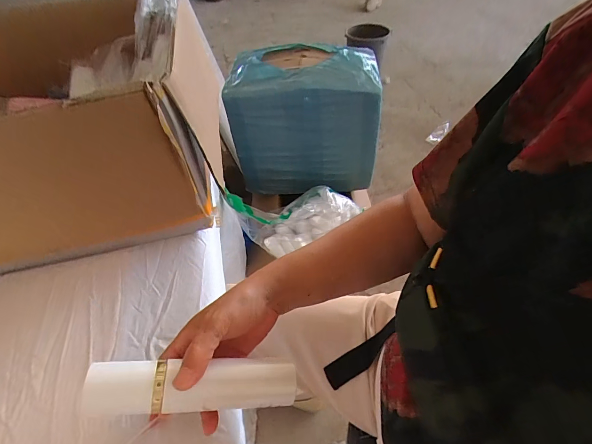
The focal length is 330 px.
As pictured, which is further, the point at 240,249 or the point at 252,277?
the point at 240,249

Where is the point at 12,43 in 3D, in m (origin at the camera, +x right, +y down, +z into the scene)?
(-0.466, -0.294, 0.542)

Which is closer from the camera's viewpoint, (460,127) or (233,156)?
(460,127)

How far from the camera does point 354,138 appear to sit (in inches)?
38.16

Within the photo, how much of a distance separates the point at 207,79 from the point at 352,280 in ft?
1.550

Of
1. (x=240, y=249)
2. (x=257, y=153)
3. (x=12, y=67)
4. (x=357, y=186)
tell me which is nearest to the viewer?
(x=12, y=67)

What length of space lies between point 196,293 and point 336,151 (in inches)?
27.33

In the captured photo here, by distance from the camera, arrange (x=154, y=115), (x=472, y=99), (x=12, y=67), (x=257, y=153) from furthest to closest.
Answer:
(x=472, y=99)
(x=257, y=153)
(x=12, y=67)
(x=154, y=115)

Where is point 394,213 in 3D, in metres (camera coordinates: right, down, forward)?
(0.110, -0.009, 0.366)

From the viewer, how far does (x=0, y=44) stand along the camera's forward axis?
54.1cm

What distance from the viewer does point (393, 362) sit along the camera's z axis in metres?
0.364

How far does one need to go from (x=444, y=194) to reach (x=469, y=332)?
124mm

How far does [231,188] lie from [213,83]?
479mm

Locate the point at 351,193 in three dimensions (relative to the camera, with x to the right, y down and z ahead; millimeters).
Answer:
(184, -94, 1088)

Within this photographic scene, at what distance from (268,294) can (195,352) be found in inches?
3.36

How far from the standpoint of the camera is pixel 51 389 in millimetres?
340

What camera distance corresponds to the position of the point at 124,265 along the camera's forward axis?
1.426 feet

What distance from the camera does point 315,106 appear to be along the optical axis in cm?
86.7

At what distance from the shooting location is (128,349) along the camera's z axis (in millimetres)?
367

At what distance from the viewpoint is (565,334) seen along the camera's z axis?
0.598ft

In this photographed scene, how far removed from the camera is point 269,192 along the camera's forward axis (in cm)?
110.3

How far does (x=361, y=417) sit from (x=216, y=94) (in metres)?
0.607

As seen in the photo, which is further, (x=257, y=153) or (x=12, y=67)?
(x=257, y=153)
